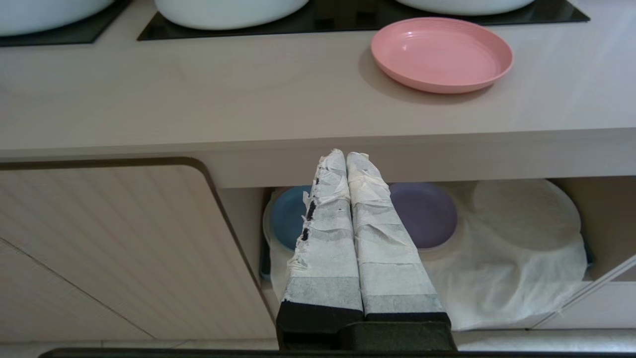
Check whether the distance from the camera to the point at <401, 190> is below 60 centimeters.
no
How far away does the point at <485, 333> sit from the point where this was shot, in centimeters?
104.6
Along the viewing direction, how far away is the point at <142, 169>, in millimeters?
435
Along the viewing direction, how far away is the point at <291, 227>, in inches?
31.5
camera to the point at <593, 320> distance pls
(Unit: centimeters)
95.6
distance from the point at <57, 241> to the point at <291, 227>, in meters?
0.468
